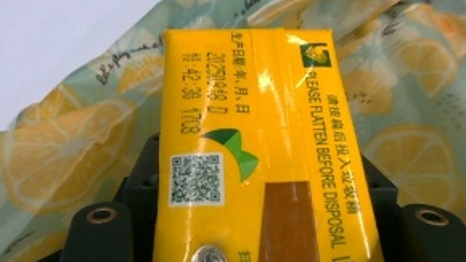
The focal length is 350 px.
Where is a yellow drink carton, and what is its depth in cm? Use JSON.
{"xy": [267, 176], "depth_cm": 7.3}
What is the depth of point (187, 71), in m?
0.081
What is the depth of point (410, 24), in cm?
16.3
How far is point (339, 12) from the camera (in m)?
0.186
